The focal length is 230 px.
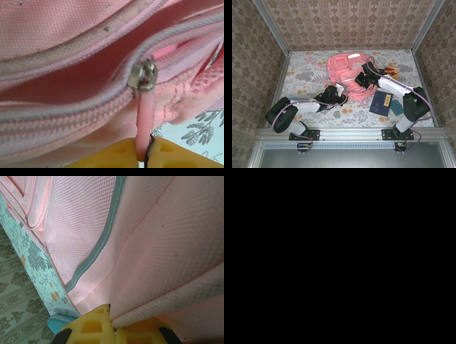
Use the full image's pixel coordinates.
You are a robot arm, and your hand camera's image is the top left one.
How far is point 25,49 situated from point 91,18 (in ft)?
0.08

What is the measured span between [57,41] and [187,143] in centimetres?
13.1

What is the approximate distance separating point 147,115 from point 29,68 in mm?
44

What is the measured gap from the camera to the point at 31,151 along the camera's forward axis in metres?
0.08

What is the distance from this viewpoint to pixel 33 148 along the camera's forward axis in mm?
80

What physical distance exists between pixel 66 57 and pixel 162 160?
4.6 cm

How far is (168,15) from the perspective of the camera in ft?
0.30

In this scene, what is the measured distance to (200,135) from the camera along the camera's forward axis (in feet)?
0.57

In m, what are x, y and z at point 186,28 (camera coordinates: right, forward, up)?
(0.028, 0.081, 0.021)

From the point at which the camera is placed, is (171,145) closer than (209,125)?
Yes

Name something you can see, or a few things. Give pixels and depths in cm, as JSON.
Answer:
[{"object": "metal slider", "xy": [142, 76], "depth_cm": 8.1}]

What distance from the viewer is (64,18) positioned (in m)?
0.07

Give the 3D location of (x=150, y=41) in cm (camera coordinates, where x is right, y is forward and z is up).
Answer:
(1.4, 8.0, 1.6)

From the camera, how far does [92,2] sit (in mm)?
75

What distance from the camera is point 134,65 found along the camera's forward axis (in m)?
0.08

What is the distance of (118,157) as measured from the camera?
76mm
